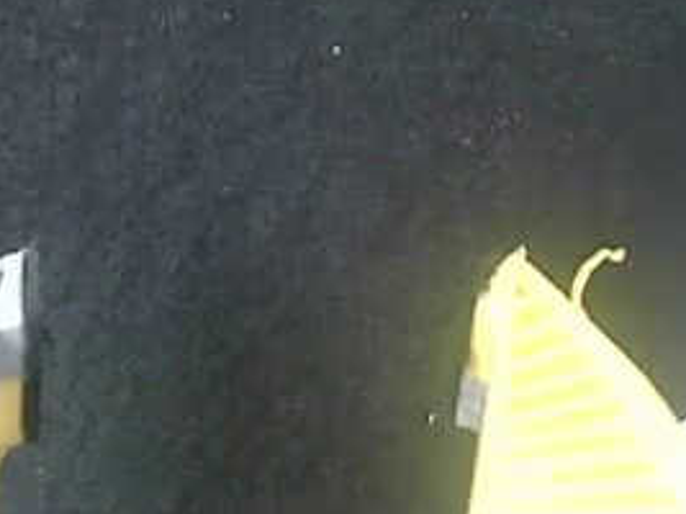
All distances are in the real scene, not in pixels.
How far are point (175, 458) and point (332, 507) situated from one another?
0.023 m

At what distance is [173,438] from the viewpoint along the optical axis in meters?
0.173

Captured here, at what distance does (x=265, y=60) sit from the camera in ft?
0.643

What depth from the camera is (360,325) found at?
7.29 inches

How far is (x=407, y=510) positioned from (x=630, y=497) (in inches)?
3.19

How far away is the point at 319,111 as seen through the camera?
0.195 metres

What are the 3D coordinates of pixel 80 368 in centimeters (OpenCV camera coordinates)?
(-3.9, 1.7, 17.3)

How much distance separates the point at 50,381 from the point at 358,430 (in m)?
0.046

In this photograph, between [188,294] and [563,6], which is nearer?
[188,294]

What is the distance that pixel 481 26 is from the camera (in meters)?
0.207

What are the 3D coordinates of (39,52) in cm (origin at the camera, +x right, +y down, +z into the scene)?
(-5.0, -3.3, 18.7)

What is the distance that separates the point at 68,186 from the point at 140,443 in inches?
1.62

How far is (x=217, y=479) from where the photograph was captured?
17.3 centimetres

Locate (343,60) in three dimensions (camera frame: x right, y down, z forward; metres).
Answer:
(0.000, -0.033, 0.199)

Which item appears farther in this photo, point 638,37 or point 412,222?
point 638,37

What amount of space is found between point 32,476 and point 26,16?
0.075 meters

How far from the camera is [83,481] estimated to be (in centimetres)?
16.8

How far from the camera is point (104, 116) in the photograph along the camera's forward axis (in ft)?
0.611

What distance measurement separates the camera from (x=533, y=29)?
0.209 m

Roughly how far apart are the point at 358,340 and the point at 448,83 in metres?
0.048
